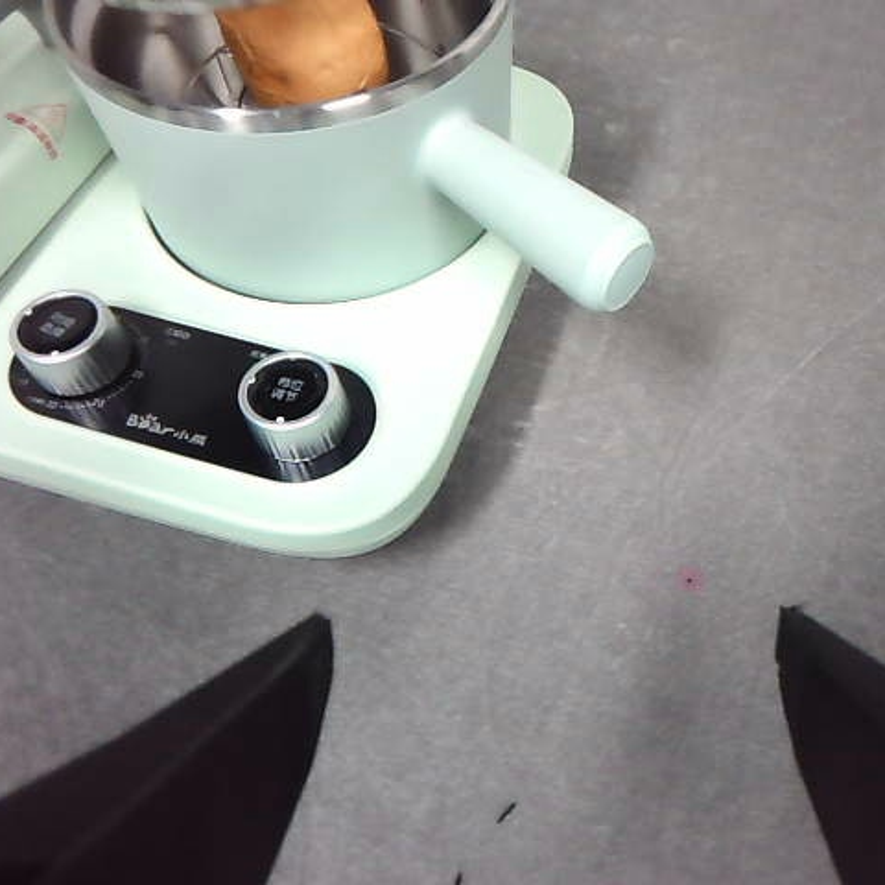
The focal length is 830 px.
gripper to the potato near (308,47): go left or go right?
left
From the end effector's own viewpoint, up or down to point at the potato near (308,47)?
up
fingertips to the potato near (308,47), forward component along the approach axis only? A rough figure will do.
22 cm
